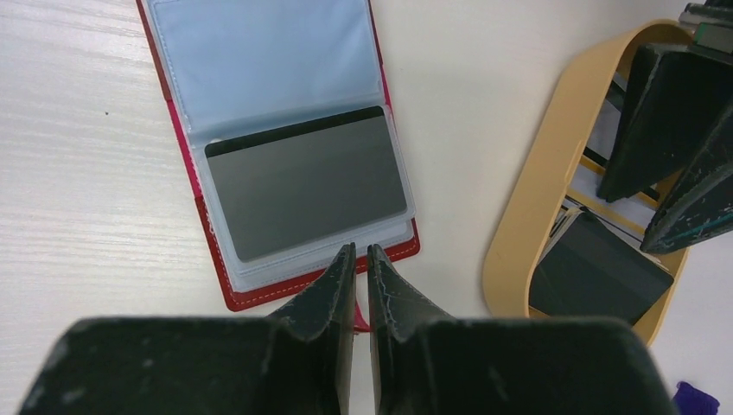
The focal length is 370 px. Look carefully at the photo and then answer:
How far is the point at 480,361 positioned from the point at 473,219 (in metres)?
0.193

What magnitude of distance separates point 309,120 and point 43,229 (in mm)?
122

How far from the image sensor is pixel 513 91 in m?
0.219

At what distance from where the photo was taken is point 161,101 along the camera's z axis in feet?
0.539

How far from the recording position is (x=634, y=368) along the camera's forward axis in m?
0.031

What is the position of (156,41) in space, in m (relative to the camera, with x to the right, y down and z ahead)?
(-0.089, -0.072, 0.159)

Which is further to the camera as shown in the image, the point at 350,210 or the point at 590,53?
the point at 590,53

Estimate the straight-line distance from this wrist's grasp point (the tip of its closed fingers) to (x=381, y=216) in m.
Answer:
0.042

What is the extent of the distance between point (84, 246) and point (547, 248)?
21.3 cm

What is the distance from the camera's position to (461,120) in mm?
210

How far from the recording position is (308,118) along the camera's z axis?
176 mm

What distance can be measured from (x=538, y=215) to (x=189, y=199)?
17.0 centimetres

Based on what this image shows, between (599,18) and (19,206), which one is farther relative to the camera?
(599,18)

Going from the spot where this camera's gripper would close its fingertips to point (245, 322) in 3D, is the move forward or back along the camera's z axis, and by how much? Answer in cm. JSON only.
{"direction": "back", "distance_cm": 11.5}

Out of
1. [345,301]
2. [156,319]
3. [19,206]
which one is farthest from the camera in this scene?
[19,206]

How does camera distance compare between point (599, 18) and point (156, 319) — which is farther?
point (599, 18)

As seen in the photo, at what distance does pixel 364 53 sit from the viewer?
0.182m

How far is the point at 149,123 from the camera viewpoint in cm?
16.4

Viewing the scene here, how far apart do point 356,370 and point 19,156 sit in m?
0.182

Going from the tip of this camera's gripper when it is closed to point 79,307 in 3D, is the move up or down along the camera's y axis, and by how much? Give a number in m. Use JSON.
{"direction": "down", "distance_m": 0.026}

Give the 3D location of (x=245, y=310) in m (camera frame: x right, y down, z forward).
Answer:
(-0.057, 0.049, 0.181)

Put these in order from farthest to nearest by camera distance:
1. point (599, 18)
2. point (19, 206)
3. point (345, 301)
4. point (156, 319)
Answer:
point (599, 18), point (19, 206), point (345, 301), point (156, 319)

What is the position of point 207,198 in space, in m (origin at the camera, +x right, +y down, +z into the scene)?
(-0.069, -0.005, 0.164)

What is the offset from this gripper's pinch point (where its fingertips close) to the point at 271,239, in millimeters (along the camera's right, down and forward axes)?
(-41, -3, 22)

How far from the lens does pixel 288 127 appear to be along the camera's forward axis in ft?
0.565

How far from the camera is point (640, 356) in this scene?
0.032m

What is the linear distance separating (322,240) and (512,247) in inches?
3.96
